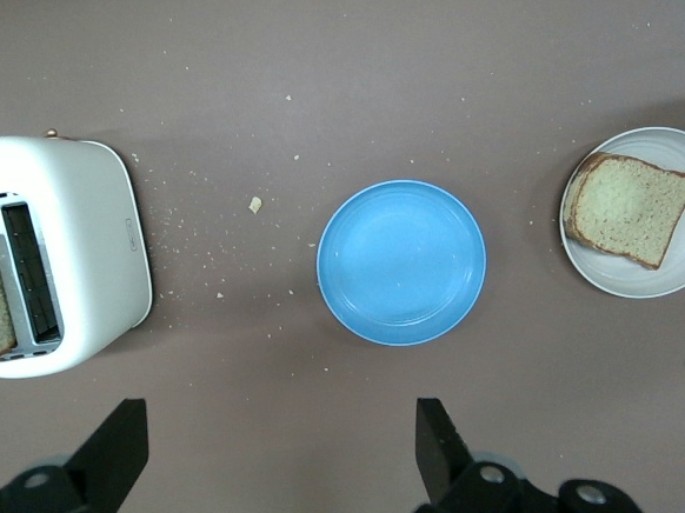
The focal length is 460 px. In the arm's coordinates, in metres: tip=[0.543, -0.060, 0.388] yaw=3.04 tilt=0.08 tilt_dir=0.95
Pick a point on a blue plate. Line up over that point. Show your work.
Blue plate: pixel (400, 259)
Going straight down, the gripper lands at: (317, 234)
Error right in the image ≈ 0.101 m
Error up in the image ≈ -0.030 m
Image right, in the arm's axes = (cos(yaw), sin(yaw)) = (cos(3.04), sin(3.04)) = (-0.995, 0.101)
Image up, in the arm's axes = (-sin(yaw), cos(yaw)) = (-0.101, -0.995)
Move = error right · image right + error up · image up = 0.101 · (-0.995, 0.101) + (-0.030) · (-0.101, -0.995) = (-0.097, 0.040) m
Target = tip + move = (0.543, -0.060) + (-0.097, 0.040) = (0.446, -0.020) m
Distance to move = √((-0.097)² + 0.040²) = 0.105 m
Lined up before the move (within 0.02 m)? 0.105 ≥ 0.02, so no
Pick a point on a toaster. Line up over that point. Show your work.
Toaster: pixel (53, 200)
Going straight down, the gripper lands at: (317, 234)
Error right in the image ≈ -0.226 m
Error up in the image ≈ 0.059 m
Image right, in the arm's axes = (cos(yaw), sin(yaw)) = (cos(3.04), sin(3.04)) = (-0.995, 0.101)
Image up, in the arm's axes = (-sin(yaw), cos(yaw)) = (-0.101, -0.995)
Move = error right · image right + error up · image up = -0.226 · (-0.995, 0.101) + 0.059 · (-0.101, -0.995) = (0.219, -0.082) m
Target = tip + move = (0.543, -0.060) + (0.219, -0.082) = (0.762, -0.142) m
Distance to move = √(0.219² + (-0.082)²) = 0.234 m
Lined up before the move (within 0.02 m)? 0.234 ≥ 0.02, so no
